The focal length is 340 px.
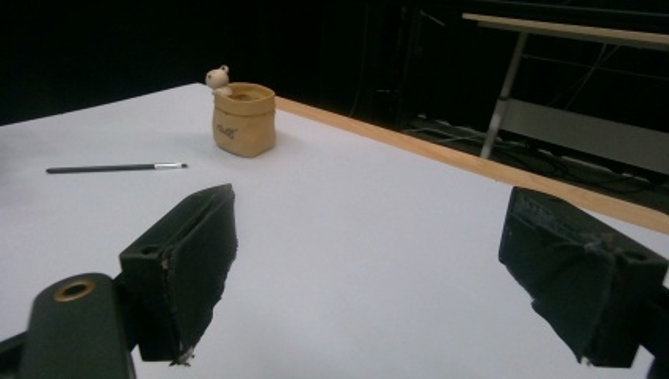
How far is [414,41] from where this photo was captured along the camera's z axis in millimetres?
1514

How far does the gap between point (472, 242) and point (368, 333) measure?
0.15 m

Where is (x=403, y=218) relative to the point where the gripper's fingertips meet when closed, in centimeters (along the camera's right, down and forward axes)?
(6.2, 2.4, 24.0)

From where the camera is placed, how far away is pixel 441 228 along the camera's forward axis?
13.47 inches

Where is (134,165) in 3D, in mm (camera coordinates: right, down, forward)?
(-239, -29, 410)

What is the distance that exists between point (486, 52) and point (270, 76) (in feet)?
3.81

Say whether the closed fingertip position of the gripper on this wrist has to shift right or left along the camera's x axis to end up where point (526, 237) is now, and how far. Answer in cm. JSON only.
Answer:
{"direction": "right", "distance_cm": 3.7}

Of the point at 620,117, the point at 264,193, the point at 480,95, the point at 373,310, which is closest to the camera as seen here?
the point at 373,310

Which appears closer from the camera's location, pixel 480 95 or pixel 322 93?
pixel 322 93

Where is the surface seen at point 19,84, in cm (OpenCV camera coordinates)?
(-95.6, -31.8, 103.8)

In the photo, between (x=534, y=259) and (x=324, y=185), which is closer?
(x=534, y=259)

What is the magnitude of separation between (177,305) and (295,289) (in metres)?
0.21

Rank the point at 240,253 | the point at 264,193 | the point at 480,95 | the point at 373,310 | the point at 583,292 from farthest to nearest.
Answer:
the point at 480,95
the point at 264,193
the point at 240,253
the point at 373,310
the point at 583,292

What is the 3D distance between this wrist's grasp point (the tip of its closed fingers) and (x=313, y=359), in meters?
0.15

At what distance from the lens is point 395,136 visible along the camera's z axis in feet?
1.84

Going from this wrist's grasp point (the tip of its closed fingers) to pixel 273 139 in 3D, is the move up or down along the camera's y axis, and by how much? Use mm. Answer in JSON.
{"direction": "up", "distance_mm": 73}

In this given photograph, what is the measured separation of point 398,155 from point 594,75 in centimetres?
156.1

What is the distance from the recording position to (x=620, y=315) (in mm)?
62

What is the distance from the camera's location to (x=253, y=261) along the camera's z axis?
290mm

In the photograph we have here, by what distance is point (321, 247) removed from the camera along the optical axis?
309mm

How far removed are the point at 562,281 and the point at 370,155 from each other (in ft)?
1.32

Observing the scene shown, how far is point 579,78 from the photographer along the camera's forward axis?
5.071 feet

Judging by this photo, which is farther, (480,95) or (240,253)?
(480,95)

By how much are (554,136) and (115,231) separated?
160.5 cm

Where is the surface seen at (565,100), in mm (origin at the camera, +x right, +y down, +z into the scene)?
(1100, -422, 1615)

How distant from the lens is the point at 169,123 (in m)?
0.52

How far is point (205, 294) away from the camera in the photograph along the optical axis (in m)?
0.08
